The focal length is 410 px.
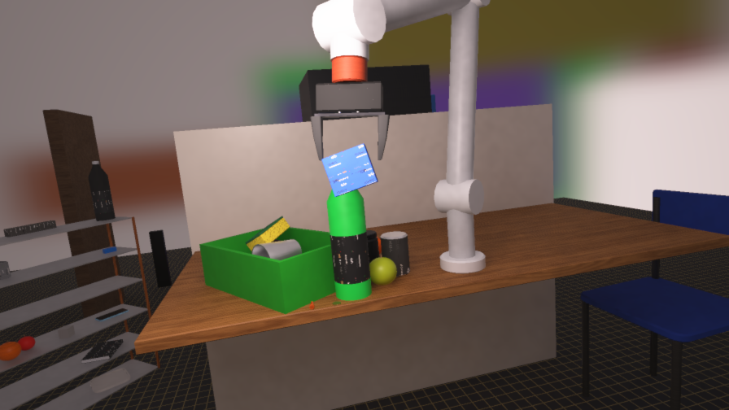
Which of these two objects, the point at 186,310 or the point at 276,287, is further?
the point at 186,310

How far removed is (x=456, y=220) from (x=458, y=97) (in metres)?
0.323

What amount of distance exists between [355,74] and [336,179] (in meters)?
0.192

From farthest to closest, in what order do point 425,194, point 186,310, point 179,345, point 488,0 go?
1. point 425,194
2. point 488,0
3. point 186,310
4. point 179,345

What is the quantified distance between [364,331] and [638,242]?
110.1cm

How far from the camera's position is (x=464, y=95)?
1068mm

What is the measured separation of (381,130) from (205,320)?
579 millimetres

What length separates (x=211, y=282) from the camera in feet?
3.777

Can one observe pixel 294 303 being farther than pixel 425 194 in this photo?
No

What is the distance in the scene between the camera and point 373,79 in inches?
83.13

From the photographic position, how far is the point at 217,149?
1.577 m

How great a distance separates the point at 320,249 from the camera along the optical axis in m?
0.988

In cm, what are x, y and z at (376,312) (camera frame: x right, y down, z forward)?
(5.2, 47.7, 182.0)

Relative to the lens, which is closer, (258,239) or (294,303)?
(294,303)

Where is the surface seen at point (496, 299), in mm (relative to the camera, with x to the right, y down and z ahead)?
(629, 451, 1960)

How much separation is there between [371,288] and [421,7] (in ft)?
2.125

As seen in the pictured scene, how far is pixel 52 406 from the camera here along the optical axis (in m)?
2.031

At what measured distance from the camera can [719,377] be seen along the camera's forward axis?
182.0 cm

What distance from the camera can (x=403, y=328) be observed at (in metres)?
1.862

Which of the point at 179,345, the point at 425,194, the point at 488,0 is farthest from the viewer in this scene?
the point at 425,194

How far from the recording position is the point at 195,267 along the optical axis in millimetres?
1376

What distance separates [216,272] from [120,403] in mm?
1440

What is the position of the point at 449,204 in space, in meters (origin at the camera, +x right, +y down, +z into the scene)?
(0.223, -0.001, 1.082)
